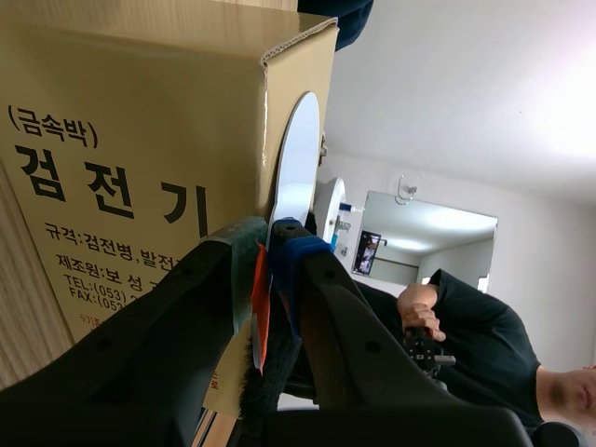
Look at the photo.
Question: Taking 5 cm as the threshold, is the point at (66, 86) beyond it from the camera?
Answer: yes

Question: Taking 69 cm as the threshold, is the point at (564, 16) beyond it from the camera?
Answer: yes

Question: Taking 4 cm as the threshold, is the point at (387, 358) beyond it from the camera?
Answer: yes

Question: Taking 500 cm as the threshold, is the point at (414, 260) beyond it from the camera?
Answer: no

